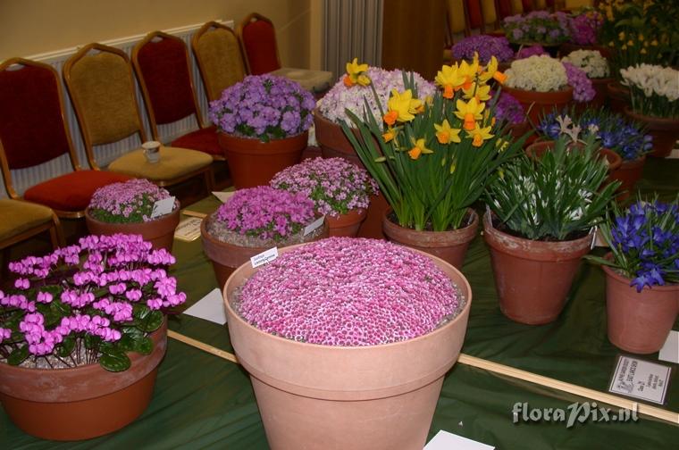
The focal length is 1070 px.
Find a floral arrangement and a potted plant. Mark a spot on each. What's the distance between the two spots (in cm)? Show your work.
Floral arrangement: at (349, 295), depth: about 129.6 cm
Potted plant: at (435, 157), depth: about 170.8 cm
Offset across the image: about 23.9 cm
Depth offset = 170.8 - 129.6 = 41.2 cm
Straight-line distance = sqrt(offset across the image^2 + depth offset^2) = sqrt(23.9^2 + 41.2^2) = 47.6 cm
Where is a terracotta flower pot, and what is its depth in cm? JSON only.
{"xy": [235, 253], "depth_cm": 163.6}
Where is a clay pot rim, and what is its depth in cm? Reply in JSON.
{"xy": [356, 348], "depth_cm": 121.9}
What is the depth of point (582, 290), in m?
1.860
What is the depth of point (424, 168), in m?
1.728
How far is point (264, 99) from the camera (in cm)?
209.9
